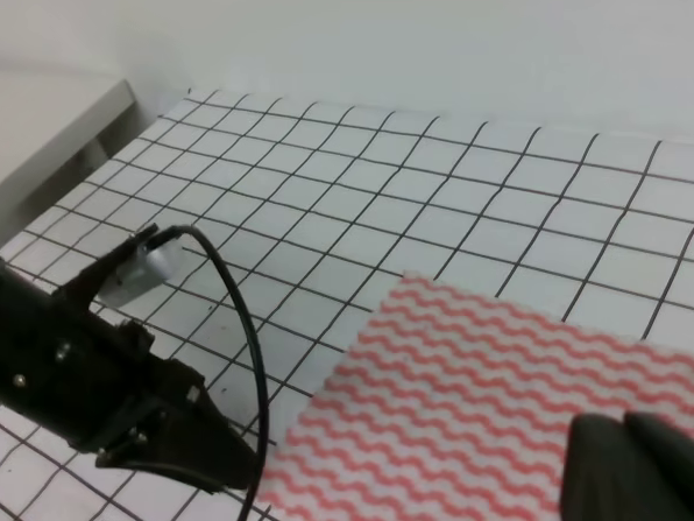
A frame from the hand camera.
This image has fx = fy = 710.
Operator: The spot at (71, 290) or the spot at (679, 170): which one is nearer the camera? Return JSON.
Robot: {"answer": "spot at (71, 290)"}
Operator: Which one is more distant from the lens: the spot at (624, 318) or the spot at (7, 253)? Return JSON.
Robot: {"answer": "spot at (7, 253)"}
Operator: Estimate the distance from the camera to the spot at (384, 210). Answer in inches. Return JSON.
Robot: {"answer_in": 22.8}
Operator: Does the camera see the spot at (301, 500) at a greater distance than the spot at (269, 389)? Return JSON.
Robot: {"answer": false}
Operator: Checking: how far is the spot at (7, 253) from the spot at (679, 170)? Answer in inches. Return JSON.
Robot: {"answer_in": 22.8}
